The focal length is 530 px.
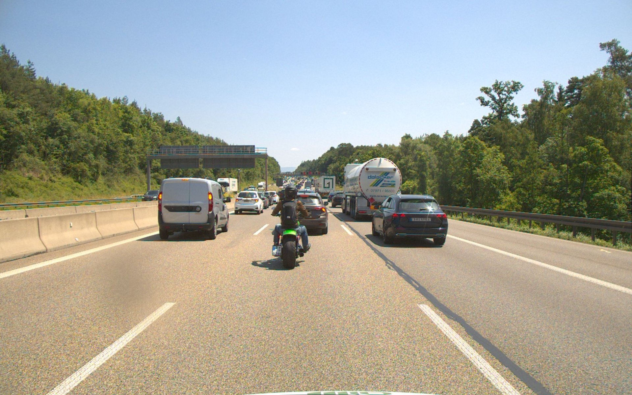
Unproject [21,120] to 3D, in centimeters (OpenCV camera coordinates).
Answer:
(-3740, -876, 6641)

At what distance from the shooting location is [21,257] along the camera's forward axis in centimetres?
1170

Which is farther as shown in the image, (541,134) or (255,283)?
(541,134)

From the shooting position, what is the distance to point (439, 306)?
720cm

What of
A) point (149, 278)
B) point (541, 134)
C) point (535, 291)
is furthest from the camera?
point (541, 134)

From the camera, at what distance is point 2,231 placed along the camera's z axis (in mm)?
11338

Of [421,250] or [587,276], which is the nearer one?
[587,276]

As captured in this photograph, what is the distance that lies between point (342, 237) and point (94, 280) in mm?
10441

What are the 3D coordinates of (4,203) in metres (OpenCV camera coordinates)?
(-31.93, 0.85, 53.64)

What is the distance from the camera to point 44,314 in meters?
6.64

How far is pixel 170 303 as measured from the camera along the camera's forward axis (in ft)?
24.0

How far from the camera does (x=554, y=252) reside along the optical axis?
46.9 feet

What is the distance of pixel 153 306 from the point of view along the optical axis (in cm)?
713

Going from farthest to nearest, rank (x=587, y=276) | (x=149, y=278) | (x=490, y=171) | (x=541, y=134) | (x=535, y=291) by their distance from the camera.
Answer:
(x=541, y=134), (x=490, y=171), (x=587, y=276), (x=149, y=278), (x=535, y=291)

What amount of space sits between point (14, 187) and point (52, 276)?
58147mm

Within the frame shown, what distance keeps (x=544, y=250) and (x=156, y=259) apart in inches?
407

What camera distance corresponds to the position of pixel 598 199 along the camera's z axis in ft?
142

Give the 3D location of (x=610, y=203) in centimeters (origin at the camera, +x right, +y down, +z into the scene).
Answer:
(2441, 73, 4488)

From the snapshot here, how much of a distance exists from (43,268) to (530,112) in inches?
2640

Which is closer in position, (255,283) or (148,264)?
(255,283)

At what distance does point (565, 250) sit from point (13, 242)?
45.4 ft

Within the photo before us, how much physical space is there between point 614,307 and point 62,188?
7520 cm

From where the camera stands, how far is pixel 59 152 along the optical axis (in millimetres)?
77350
